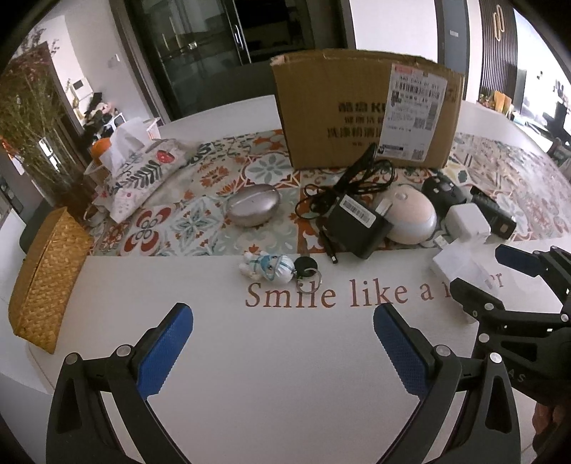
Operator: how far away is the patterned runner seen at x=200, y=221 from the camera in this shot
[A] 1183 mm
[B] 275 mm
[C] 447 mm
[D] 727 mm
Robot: B
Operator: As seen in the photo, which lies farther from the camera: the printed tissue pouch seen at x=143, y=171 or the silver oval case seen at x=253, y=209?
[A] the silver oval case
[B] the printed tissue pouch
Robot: B
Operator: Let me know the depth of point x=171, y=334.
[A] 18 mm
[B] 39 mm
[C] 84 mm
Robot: C
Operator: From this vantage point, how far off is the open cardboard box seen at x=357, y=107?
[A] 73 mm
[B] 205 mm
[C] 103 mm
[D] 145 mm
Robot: B
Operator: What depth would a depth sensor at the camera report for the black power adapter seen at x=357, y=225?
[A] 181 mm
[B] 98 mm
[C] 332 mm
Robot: A
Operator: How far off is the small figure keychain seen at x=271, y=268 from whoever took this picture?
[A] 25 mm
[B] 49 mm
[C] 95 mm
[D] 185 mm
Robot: D
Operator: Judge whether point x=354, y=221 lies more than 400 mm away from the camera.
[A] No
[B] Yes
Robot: A
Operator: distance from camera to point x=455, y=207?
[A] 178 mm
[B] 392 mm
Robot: A
